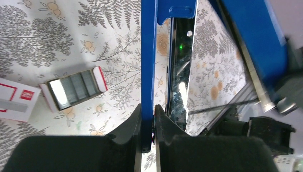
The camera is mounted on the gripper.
1. In this picture, how far from the camera is the point at <225, 54>?
48.3 cm.
2. Where along the depth axis is the point at <171, 12>, counting from the camera?
9.2 cm.
3. How far away does the staples near <73, 87> sit from the point where this was shot?
19.9 cm.
4. Is the distance from the camera to the point at <65, 127> smaller than the distance from the camera to the point at <113, 12>? Return a boolean.
True
5. In terms of depth, which comes first from the camera: the point at <250, 123> or the point at <34, 86>?
The point at <34, 86>.
